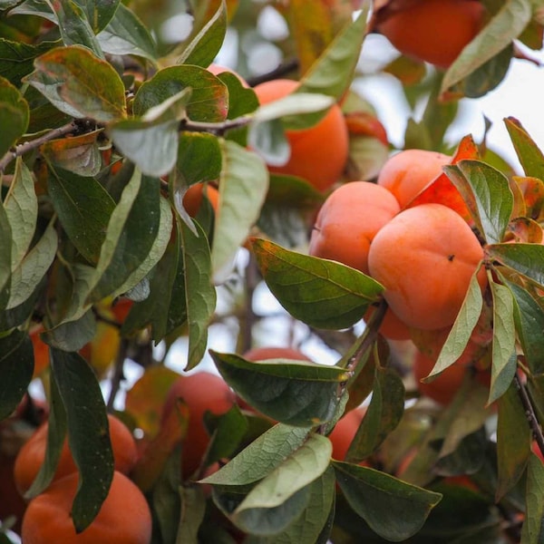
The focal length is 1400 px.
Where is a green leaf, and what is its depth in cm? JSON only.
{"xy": [85, 432], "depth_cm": 83.6}
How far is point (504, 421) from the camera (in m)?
0.824
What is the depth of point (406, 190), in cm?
85.9
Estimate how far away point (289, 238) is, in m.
1.024
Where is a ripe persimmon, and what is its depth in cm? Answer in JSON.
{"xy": [426, 265], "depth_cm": 79.2}
